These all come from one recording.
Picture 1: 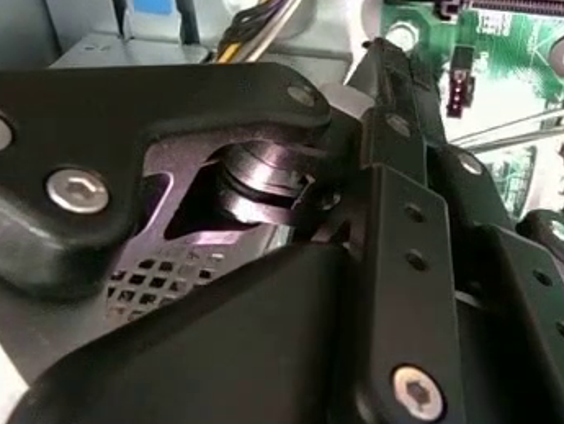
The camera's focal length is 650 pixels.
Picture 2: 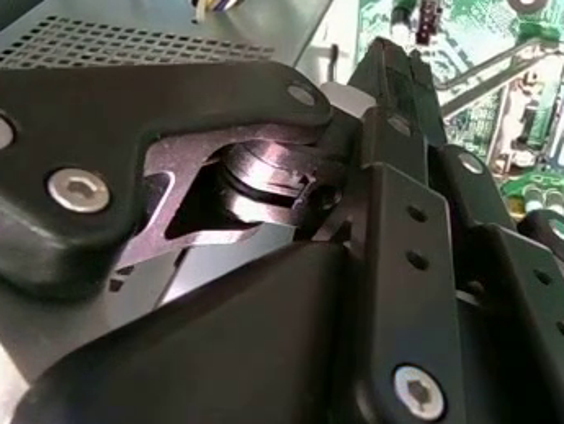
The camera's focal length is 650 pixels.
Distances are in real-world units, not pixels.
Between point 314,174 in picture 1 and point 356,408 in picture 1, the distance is 2.5 inches.
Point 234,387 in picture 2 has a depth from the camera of 2.7 inches.
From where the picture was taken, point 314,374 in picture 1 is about 2.9 inches away.
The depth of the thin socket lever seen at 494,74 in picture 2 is 7.8 inches.
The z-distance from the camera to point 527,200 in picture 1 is 7.4 inches.
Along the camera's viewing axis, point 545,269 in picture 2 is 3.9 inches out.
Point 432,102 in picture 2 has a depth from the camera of 5.8 inches.
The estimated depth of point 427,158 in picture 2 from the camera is 4.9 inches.
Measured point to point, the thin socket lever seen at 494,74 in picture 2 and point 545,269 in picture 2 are 4.5 inches apart.
